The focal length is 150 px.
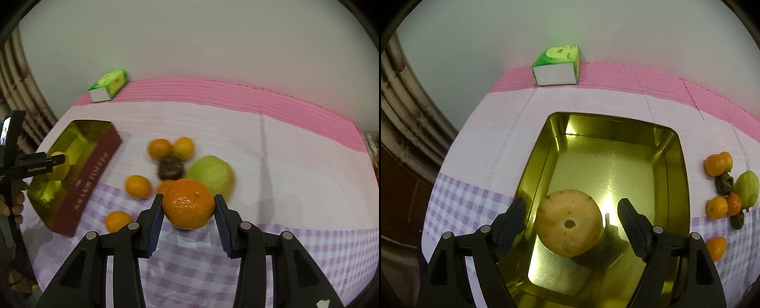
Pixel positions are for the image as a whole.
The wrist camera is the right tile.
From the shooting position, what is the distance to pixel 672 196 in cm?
14.7

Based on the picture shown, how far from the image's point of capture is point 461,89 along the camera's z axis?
48.1 centimetres

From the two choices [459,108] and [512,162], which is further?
[459,108]

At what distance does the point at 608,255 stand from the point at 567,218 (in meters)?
0.078

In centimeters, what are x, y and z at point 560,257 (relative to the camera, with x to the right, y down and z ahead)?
(-1.2, 11.2, 14.0)

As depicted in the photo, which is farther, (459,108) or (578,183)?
(459,108)

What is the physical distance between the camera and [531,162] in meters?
0.155

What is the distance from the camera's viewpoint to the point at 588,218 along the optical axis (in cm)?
11.5

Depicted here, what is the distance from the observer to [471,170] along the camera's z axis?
21.1 cm

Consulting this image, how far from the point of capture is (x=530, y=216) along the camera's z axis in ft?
0.546

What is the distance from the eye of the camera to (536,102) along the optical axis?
10.87 inches

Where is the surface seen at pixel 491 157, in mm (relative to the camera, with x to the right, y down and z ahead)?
(-134, -4, 218)

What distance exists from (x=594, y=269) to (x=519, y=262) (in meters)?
0.090

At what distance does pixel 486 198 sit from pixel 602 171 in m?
0.169

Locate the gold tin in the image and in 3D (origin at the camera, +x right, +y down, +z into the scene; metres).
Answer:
(675, 165), at (0.134, 0.007, 0.152)

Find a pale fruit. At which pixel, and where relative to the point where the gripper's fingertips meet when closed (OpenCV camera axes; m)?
[569,222], offset (-0.001, 0.018, -0.017)

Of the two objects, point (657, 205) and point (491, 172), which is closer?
point (657, 205)

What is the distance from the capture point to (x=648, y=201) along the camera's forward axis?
0.161 m

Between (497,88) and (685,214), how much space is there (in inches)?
18.82
